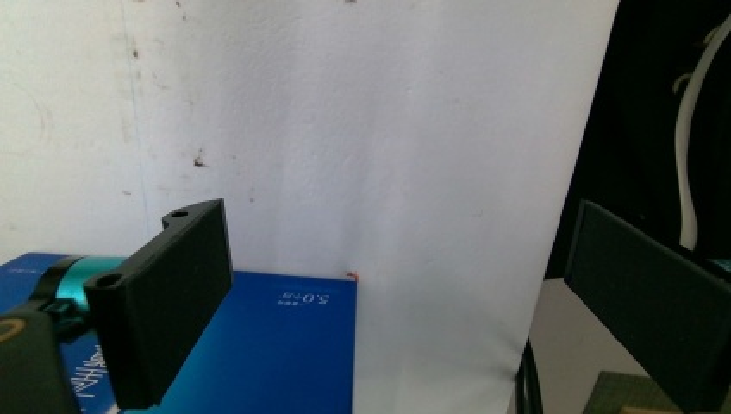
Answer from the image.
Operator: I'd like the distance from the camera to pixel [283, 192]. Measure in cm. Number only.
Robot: 26.1
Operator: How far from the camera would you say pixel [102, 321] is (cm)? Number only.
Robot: 6.1
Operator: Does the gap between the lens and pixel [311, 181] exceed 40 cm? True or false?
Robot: False
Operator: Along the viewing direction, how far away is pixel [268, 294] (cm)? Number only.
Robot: 25.5
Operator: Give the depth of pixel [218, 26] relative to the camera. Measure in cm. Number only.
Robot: 22.6
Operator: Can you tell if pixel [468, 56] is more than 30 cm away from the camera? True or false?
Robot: False
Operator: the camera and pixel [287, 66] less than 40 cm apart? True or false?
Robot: True
